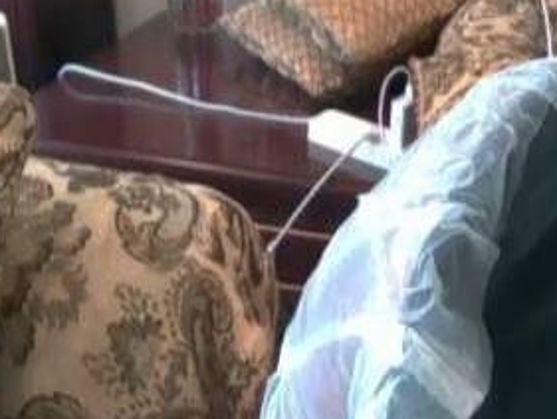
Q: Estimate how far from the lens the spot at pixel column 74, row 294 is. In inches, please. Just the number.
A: 22.4
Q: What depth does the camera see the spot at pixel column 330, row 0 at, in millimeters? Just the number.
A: 1351
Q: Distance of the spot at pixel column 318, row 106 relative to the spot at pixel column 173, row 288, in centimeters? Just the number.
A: 84.9
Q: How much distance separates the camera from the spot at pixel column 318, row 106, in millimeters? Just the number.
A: 1372
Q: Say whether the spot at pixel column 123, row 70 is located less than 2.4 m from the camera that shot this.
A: Yes.
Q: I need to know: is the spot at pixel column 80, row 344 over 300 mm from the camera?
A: Yes.
